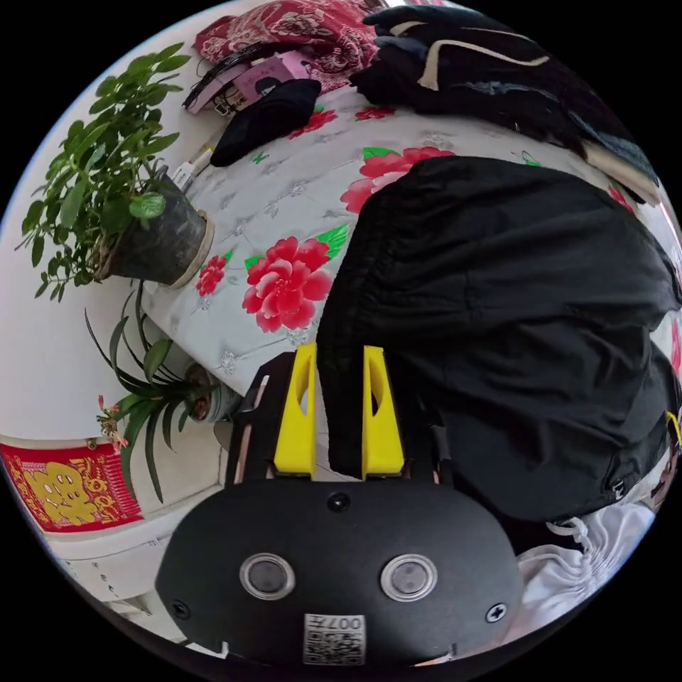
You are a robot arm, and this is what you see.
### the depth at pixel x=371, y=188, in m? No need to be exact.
Roughly 0.20m.

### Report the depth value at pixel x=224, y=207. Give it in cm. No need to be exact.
Roughly 29cm.

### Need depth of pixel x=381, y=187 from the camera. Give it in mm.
The camera is 194mm from pixel x=381, y=187.

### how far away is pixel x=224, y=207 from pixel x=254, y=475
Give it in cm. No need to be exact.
It's about 44cm.

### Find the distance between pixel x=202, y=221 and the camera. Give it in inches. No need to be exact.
Its depth is about 10in.

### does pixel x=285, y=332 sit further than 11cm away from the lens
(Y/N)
Y

